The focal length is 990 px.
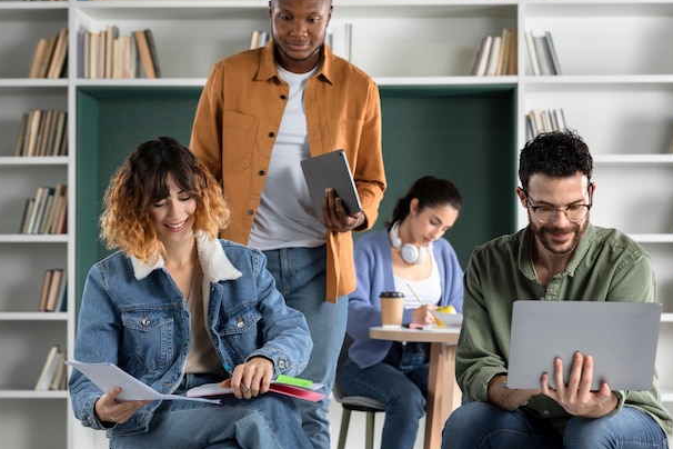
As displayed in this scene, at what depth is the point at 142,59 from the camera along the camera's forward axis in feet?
14.8

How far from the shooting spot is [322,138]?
253cm

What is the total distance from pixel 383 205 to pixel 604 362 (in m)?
3.00

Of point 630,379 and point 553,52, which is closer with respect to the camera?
point 630,379

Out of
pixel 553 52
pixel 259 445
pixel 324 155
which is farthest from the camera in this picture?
pixel 553 52

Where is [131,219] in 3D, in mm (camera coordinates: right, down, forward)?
(-390, -10, 1885)

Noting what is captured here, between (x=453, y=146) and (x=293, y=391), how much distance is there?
3.05 metres

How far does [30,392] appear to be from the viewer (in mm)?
4440

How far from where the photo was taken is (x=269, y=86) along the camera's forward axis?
2549 mm

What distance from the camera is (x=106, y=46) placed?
4.47 m

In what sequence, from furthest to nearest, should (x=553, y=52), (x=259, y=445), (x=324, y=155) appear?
(x=553, y=52), (x=324, y=155), (x=259, y=445)

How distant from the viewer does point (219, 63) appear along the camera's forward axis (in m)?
2.61

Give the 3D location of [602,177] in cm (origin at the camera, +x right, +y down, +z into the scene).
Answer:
(126, -22, 468)

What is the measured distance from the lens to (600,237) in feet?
6.60

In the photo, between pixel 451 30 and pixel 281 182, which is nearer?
pixel 281 182

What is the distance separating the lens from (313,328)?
2436 millimetres

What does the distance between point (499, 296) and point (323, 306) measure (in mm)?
556

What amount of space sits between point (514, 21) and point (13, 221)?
8.36 ft

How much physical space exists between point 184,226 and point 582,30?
3.26 m

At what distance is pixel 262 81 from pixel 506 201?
2308mm

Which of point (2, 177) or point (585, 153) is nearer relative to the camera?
point (585, 153)

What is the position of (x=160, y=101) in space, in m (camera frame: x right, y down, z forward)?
(-0.83, -0.58, 4.69)

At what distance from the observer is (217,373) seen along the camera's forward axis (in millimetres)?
1903
